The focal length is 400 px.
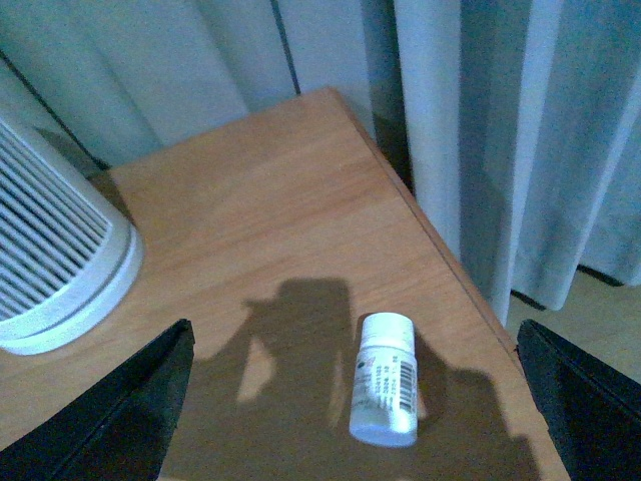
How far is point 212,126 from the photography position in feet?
1.403

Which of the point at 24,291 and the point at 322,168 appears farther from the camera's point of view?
the point at 322,168

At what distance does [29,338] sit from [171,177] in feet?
0.601

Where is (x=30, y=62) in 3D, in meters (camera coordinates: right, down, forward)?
(-0.268, -0.169, 0.366)

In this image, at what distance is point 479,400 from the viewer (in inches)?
7.56

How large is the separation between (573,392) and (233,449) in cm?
17.5

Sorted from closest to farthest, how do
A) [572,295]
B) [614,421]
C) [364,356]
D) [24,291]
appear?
[614,421] < [364,356] < [24,291] < [572,295]

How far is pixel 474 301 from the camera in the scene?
0.228 metres

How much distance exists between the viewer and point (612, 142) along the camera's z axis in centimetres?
43.7

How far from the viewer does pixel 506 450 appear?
176 millimetres

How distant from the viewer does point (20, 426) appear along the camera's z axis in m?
0.249

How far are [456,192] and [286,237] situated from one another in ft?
1.095

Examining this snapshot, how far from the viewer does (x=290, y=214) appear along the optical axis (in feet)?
1.028

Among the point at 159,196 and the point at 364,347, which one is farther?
the point at 159,196

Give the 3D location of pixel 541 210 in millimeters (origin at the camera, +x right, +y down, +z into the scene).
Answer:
(317, -49, 569)

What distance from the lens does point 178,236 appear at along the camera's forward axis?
0.330 meters

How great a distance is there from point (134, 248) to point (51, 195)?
0.073 m

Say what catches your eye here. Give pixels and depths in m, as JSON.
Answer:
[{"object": "bottle", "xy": [386, 389], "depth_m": 0.176}]
